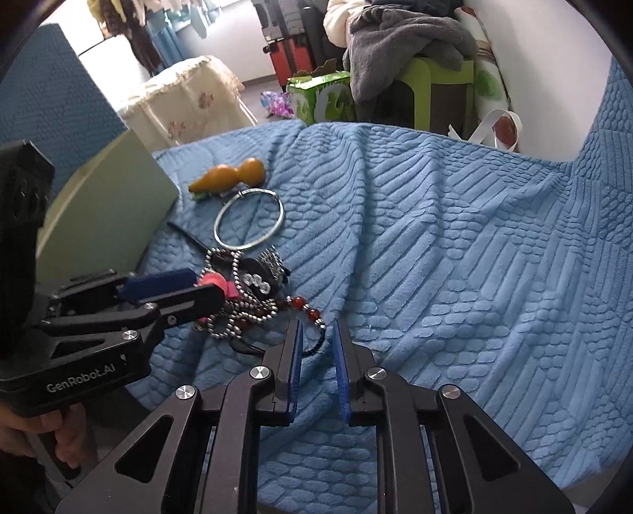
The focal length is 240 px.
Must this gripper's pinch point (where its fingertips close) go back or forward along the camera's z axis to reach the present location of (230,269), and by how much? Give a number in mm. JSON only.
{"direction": "forward", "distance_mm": 43}

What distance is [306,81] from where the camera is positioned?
1.824 feet

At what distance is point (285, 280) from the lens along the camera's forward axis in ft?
0.521

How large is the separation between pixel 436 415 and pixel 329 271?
0.373 ft

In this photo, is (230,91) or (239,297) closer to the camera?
(239,297)

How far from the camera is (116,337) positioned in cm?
7.1

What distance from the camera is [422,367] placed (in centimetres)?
11.9

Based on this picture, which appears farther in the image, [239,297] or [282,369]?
[239,297]

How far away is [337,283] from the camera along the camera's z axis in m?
0.155

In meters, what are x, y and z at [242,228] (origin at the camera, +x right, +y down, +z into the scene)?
(-0.060, -0.030, 0.196)

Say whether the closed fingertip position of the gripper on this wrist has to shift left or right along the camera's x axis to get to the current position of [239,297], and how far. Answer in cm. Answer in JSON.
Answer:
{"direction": "left", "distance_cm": 4.9}

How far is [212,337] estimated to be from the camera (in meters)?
0.151

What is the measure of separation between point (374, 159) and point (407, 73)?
0.370m

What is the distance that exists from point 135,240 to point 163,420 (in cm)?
22.3

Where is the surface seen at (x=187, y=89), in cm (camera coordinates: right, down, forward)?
(-34.2, -47.4, 46.4)

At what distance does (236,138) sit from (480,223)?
31.4 centimetres

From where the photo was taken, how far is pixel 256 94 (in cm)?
157.1

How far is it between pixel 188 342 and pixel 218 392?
10.5 centimetres

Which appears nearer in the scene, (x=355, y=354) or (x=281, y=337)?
(x=355, y=354)

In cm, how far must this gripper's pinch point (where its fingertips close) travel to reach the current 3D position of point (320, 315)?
1.8

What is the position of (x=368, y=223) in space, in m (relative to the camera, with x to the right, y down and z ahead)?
(0.040, -0.030, 0.177)

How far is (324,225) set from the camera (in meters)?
0.182

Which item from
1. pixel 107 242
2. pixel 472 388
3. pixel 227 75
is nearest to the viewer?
pixel 472 388

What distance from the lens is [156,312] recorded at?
0.317 feet

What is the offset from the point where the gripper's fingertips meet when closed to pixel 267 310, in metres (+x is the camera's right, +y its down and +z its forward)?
(-0.030, -0.008, 0.018)

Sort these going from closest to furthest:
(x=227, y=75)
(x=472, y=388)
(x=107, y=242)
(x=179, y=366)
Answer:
(x=472, y=388) → (x=179, y=366) → (x=107, y=242) → (x=227, y=75)

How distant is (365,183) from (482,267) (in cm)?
11.7
